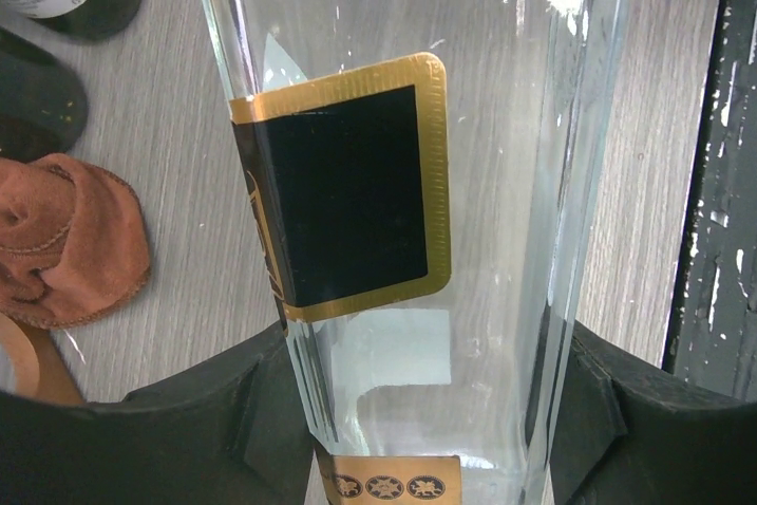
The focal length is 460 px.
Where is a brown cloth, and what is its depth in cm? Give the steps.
Position in the image: (69, 243)
Opposite edges: (69, 156), (69, 325)
Size in pixels = 325 - 156 = 169 px
Actual size: about 10.3 cm
Distance from the camera = focal length * actual size / size in pixels = 460 * 10.3 / 169 = 28.0 cm
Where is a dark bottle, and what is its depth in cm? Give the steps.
Position in the image: (37, 95)
Opposite edges: (38, 48), (38, 157)
Size in pixels = 157 - 48 = 109 px
Actual size: about 6.3 cm
Distance from the camera = focal length * actual size / size in pixels = 460 * 6.3 / 109 = 26.6 cm
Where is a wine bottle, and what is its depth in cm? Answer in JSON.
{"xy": [80, 23], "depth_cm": 27.0}
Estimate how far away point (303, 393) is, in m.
0.098
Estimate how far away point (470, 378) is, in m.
0.094
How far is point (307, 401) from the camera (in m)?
0.099
